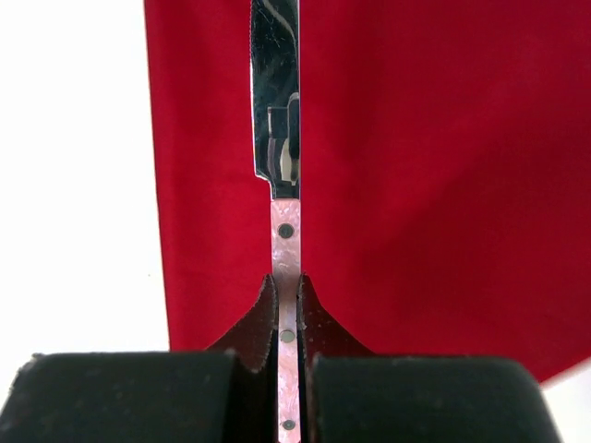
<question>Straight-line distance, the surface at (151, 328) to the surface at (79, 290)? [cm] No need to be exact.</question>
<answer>6 cm</answer>
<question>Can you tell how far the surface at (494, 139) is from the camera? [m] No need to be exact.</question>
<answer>0.18 m</answer>
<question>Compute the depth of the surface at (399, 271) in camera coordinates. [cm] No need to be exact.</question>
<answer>20 cm</answer>
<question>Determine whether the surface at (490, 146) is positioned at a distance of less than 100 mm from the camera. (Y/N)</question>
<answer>N</answer>
